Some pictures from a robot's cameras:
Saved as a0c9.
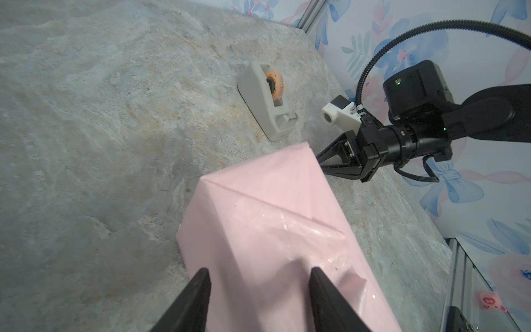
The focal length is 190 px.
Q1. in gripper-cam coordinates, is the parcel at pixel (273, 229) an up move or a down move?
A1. Up

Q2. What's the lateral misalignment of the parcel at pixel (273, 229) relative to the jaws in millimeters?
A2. Right: 6 millimeters

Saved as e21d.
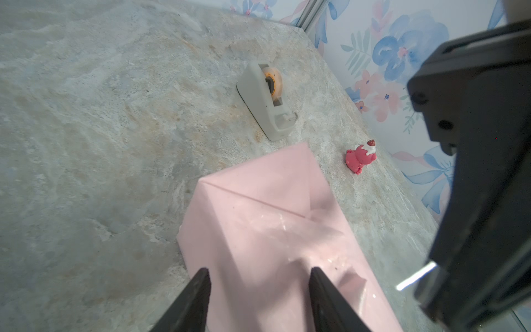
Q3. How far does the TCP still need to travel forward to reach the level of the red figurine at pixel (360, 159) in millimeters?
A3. 267 millimeters

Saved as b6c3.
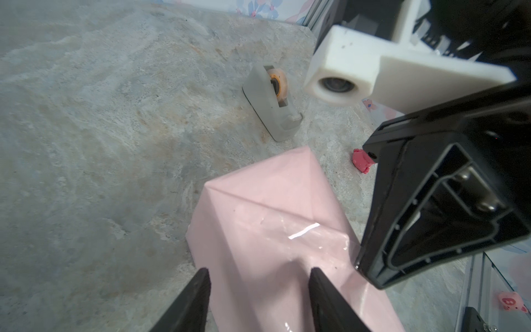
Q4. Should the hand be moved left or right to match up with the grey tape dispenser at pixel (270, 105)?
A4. Right

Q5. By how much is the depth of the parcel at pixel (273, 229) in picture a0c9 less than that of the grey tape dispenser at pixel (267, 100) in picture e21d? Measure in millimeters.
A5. 196 millimeters

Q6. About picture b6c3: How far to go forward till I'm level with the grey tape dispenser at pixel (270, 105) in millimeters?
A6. 240 millimeters

